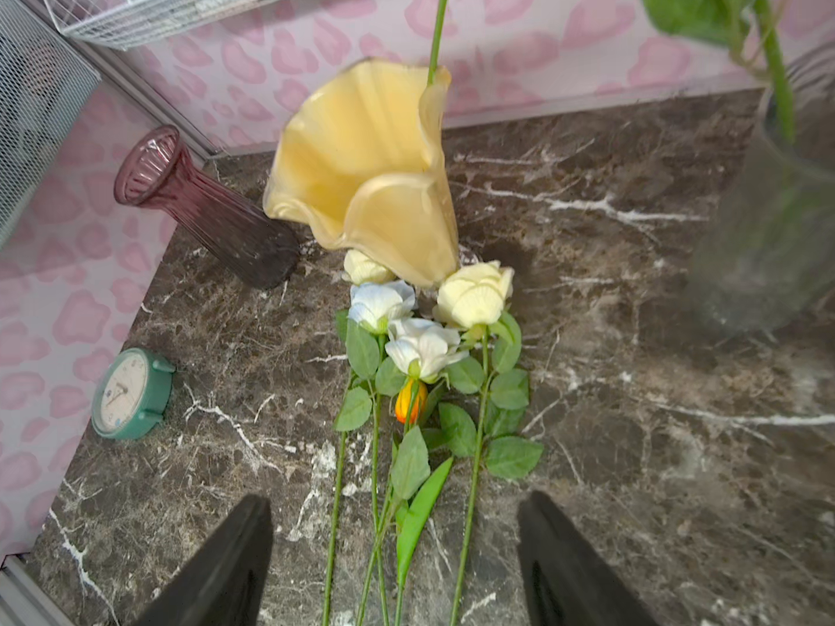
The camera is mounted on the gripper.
- Left/right offset of the white rose at <420, 347> with respect to the end effector?
(a) 1.1 in to the right
(b) 1.1 in to the left
- (a)
- How far forward along the approach axis does the white rose at <420, 347> sit relative to the gripper's fingertips?
(a) 21.6 in
(b) 47.5 in
(c) 9.9 in
- (c)
